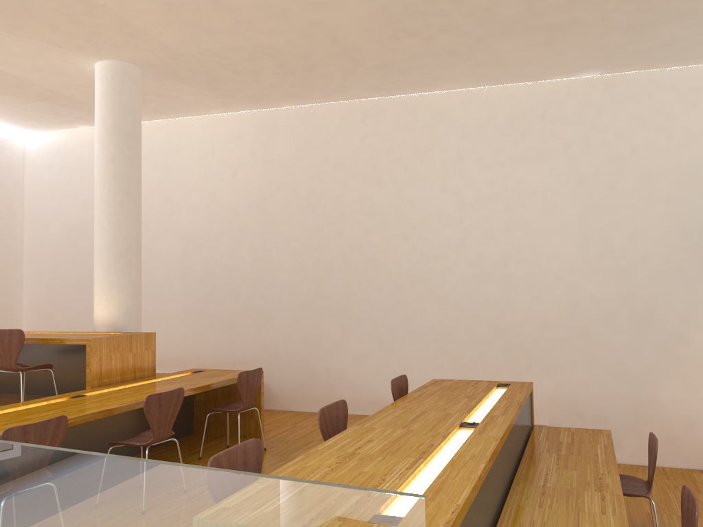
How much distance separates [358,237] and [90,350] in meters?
3.01

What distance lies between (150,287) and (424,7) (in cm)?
480

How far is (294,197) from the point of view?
6933 mm

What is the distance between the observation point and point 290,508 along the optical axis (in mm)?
1665

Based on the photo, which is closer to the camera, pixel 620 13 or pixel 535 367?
pixel 620 13

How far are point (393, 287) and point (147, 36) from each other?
11.0ft

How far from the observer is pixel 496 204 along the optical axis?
241 inches

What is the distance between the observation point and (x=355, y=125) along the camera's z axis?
6.70 m

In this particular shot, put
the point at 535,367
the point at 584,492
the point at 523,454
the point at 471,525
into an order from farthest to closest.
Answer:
the point at 535,367, the point at 523,454, the point at 584,492, the point at 471,525

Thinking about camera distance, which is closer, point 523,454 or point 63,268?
point 523,454

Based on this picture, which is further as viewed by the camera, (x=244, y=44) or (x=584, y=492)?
(x=244, y=44)

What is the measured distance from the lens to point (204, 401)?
573 centimetres

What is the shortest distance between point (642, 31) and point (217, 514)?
4930mm

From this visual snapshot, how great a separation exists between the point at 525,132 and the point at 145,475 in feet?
17.0

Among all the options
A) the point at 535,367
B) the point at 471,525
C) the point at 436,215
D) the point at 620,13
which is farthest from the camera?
the point at 436,215

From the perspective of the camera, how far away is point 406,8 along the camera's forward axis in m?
4.69

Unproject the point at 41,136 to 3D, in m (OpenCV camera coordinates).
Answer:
(-4.26, -1.74, 8.37)

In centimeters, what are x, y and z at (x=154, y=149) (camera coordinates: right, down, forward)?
(-249, -144, 767)

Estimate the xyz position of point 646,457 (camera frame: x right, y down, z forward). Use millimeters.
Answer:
(2682, 1764, 5539)

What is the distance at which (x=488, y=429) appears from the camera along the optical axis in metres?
3.01

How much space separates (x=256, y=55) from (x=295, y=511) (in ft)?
15.8

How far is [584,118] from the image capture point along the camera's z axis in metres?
5.86

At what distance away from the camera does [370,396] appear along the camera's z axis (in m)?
6.51
